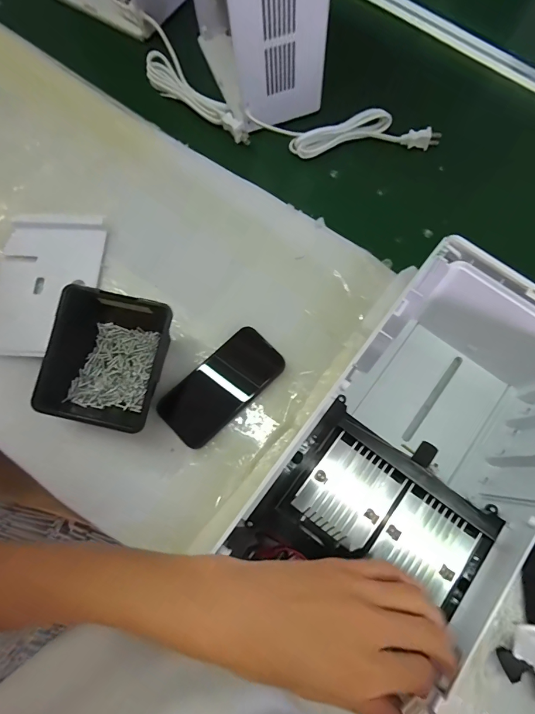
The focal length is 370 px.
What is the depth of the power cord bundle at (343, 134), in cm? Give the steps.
Edge pixels: (245, 111), (440, 137)
Real span ≈ 28.9 cm
Span in pixels = √((440 - 245)² + (137 - 111)²) = 197 px
Distance from the camera = focal length × real span / span in pixels = 370 × 28.9 / 197 = 54.3 cm
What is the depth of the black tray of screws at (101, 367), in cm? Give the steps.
Edge pixels: (122, 294), (85, 423)
Real span ≈ 15.0 cm
Span in pixels = √((122 - 85)² + (423 - 294)²) = 134 px
Distance from the camera = focal length × real span / span in pixels = 370 × 15.0 / 134 = 41.4 cm
